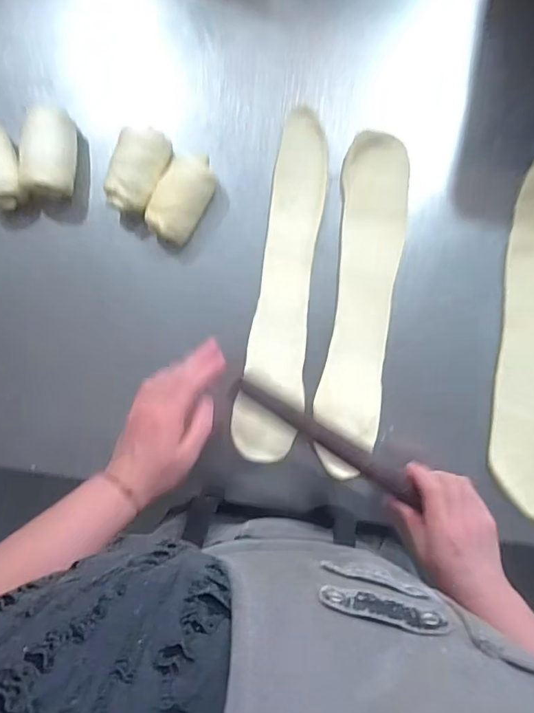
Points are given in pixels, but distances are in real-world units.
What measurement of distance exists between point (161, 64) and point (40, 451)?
48.2 centimetres

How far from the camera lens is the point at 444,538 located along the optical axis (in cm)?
43.9

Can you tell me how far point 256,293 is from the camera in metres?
0.559

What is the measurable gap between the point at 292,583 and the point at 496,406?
0.406 meters

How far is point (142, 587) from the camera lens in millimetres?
222

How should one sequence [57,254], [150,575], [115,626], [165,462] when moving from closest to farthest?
[115,626]
[150,575]
[165,462]
[57,254]

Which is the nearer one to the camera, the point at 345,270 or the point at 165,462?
the point at 165,462

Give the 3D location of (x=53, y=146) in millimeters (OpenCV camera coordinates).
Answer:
(-234, -231, 536)

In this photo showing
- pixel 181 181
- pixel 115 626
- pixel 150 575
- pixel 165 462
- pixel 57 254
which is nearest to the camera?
pixel 115 626

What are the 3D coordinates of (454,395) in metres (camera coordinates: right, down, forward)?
(0.224, 0.046, 0.559)

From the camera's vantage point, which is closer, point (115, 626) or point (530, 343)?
point (115, 626)

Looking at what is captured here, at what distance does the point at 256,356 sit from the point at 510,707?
0.410 meters

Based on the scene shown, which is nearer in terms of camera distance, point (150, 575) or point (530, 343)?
point (150, 575)

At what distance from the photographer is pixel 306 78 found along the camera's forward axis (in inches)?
22.04

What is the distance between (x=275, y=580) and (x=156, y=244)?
1.379ft

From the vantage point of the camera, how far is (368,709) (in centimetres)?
19.2

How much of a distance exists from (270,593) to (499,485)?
41.9 centimetres

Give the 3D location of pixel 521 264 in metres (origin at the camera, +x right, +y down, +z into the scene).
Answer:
(0.304, -0.110, 0.559)

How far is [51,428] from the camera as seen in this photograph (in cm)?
58.5

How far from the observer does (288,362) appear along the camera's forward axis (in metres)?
0.561

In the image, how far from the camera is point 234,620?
21.3 centimetres

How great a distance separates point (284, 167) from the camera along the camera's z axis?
554 millimetres

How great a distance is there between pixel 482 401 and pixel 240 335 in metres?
0.298
